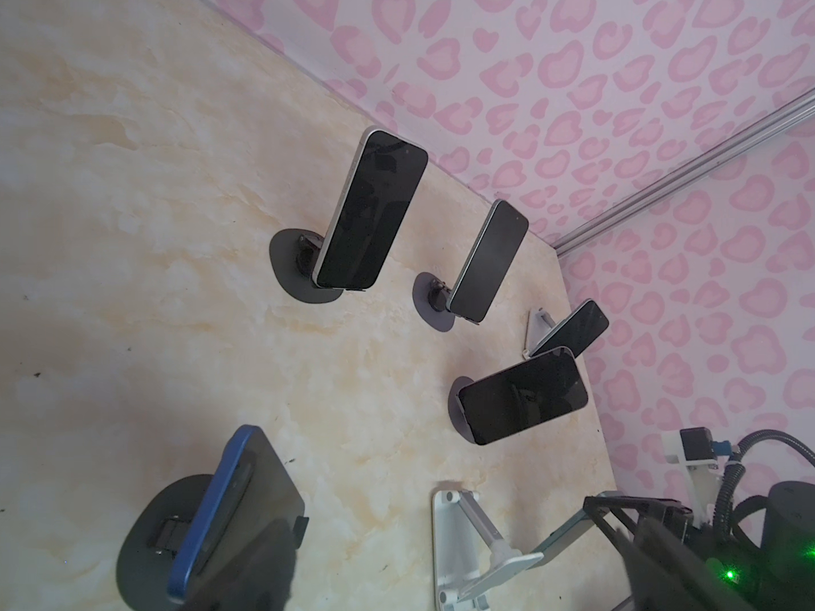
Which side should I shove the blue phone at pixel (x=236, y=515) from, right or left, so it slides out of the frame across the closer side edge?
right
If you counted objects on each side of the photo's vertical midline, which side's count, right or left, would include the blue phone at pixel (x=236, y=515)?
left
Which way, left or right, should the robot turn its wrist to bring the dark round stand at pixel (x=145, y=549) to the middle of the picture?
left
